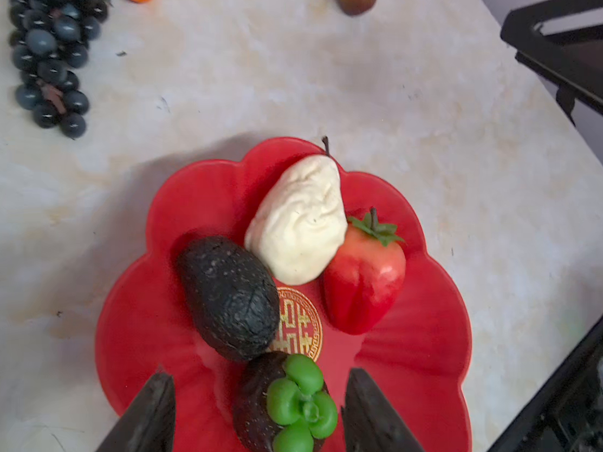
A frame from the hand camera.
Prompt: displacement to the green calyx at (283, 417), fingertip origin, gripper axes
A) right 2cm; down 10cm; forward 6cm
B) right 2cm; up 10cm; forward 6cm
Response: A

Prompt: The strawberry at (365, 282): how far in front of the fingers, along the direction the hand points?
A) 4cm
B) 14cm
C) 6cm
D) 9cm
Response: B

Prompt: How far apart sideways are the gripper tips and the cream pear at (298, 220), and in what direction?
A) right 3cm
B) left 3cm
Response: A

Prompt: left or right of the jaws: the strawberry at (365, 282)
A) left
B) right
Response: B

Prompt: Distance between end-effector fingertips and the dark avocado at (229, 298)?
A) 12cm
B) 19cm
Response: A

